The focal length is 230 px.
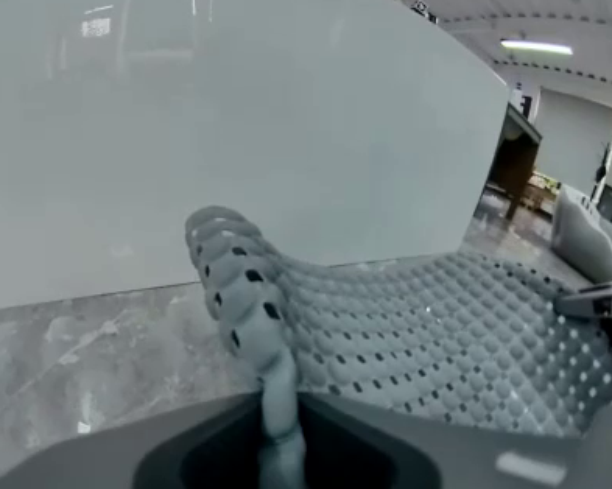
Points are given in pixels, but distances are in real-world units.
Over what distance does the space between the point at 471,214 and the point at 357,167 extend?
1.646 ft

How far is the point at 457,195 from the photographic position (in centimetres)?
61.2

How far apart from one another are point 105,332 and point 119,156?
26.0cm

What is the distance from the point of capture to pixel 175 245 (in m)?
0.357

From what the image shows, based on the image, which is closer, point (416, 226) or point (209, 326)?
point (209, 326)

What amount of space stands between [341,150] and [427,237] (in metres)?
0.383

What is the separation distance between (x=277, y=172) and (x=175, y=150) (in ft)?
0.529

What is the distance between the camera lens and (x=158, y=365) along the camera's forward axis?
0.782 ft

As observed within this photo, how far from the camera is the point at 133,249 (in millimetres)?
326

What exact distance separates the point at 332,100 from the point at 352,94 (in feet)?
0.133

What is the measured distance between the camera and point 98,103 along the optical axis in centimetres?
22.1

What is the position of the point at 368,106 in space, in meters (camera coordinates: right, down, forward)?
(0.112, -0.242, 0.390)

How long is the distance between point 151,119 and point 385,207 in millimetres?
462

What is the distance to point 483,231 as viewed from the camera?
1128mm

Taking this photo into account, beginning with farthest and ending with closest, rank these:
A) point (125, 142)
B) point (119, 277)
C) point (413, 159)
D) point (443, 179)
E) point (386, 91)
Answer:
point (443, 179) > point (413, 159) > point (386, 91) > point (119, 277) > point (125, 142)

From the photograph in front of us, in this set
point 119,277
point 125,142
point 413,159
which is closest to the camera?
point 125,142

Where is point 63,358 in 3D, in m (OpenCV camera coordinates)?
(-0.331, 0.149, 0.199)

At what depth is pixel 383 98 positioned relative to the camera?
0.395m

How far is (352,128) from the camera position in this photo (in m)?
0.398

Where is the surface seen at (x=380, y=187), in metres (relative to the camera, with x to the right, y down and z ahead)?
(0.155, -0.118, 0.484)

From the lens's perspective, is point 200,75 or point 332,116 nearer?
point 200,75

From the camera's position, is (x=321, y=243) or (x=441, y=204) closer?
(x=321, y=243)

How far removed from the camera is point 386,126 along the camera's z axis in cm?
42.4
